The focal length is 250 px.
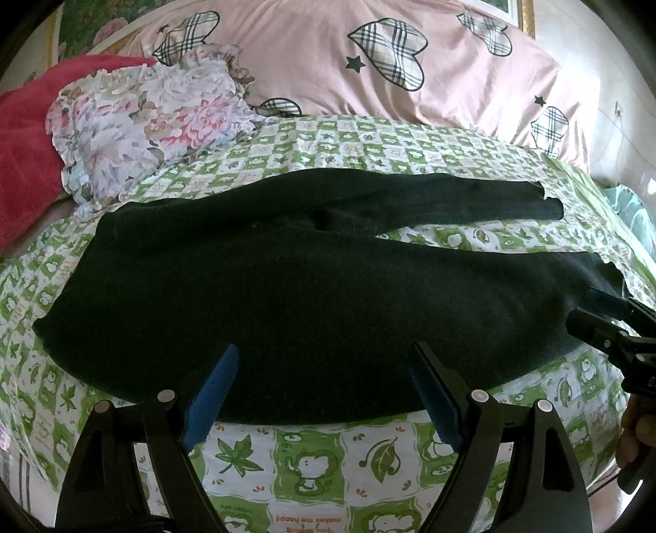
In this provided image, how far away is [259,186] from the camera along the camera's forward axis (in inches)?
9.68

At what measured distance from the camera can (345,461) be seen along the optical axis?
0.115 m

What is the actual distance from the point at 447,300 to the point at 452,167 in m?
0.345

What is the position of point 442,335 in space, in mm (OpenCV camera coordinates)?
(85, 43, 162)

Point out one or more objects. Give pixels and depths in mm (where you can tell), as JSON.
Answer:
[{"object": "red blanket", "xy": [25, 147]}, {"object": "floral pillow", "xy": [155, 118], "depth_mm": 318}]

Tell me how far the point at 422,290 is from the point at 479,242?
0.123 metres

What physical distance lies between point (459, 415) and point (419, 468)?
85 mm

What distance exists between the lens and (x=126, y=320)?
16.2 centimetres

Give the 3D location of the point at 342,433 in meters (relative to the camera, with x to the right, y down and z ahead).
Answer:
(0.012, 0.093, 0.127)

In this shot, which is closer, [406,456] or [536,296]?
[406,456]

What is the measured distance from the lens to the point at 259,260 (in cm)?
21.0

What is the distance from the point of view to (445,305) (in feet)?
0.586

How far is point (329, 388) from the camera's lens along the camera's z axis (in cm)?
14.1

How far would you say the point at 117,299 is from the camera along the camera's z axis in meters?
0.175

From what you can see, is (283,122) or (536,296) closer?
(536,296)

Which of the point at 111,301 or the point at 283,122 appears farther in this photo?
the point at 283,122

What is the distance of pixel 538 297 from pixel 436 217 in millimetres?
148

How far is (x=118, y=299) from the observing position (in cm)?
17.6
